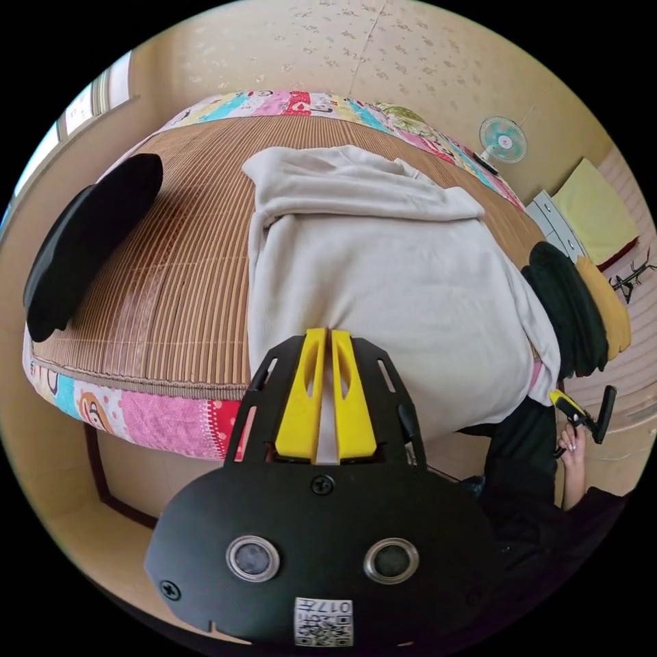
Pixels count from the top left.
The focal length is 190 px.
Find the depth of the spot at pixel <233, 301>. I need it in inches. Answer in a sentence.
The camera sees the spot at pixel <233, 301> at a depth of 8.5 in.
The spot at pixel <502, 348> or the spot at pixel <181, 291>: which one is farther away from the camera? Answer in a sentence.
Between the spot at pixel <502, 348> and the spot at pixel <181, 291>, the one lying at greater depth is the spot at pixel <502, 348>.
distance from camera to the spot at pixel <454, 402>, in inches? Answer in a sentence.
The spot at pixel <454, 402> is at a depth of 9.6 in.
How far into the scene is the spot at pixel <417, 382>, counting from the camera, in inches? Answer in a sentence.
Seen from the camera, the spot at pixel <417, 382> lies at a depth of 9.1 in.
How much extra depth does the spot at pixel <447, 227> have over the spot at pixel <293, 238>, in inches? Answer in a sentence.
The distance from the camera to the spot at pixel <447, 227> minus the distance to the spot at pixel <293, 238> comes out to 4.0 in.
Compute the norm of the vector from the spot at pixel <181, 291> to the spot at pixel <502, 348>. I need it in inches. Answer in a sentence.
Measured point to point, the spot at pixel <181, 291> and the spot at pixel <502, 348> are 21.2 in apart.
